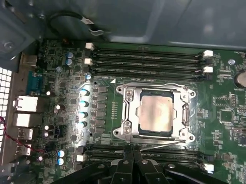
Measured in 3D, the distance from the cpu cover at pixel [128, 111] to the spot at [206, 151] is 11.0cm.
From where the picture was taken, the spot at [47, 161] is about 18.9cm away.
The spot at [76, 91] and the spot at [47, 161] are 9.5cm apart.
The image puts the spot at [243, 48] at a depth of 19.9cm.
